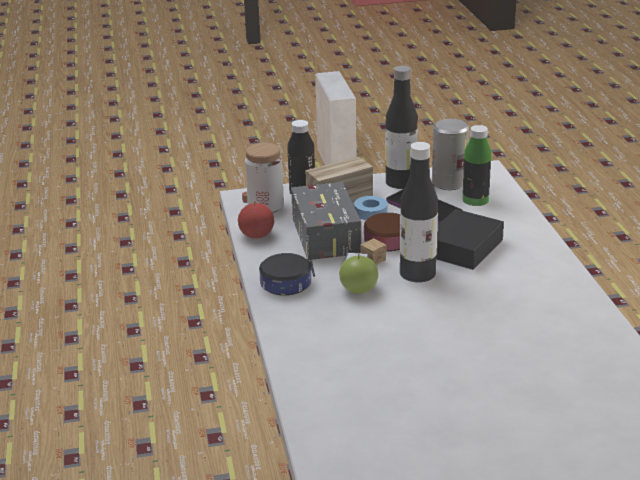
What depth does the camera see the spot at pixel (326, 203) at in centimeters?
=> 191
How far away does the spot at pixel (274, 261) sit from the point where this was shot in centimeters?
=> 180
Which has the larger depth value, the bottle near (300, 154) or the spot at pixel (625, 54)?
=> spot at pixel (625, 54)
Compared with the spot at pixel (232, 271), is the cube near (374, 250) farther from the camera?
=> no
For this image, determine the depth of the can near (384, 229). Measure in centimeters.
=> 188
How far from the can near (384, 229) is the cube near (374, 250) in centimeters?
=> 7
